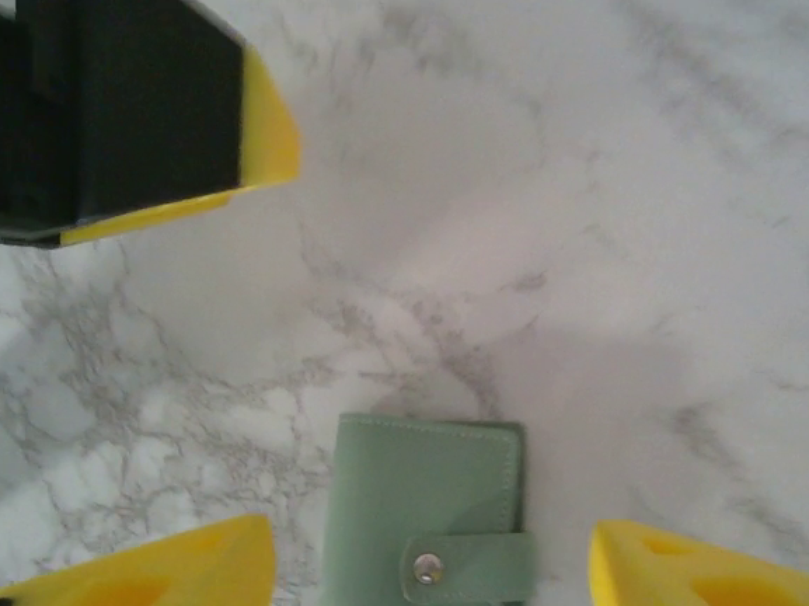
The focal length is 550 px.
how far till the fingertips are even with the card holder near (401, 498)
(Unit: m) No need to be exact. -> approx. 0.09 meters
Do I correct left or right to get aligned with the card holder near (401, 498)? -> left
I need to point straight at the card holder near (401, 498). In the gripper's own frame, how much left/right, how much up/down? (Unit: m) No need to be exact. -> left by 0.01 meters, down by 0.07 meters
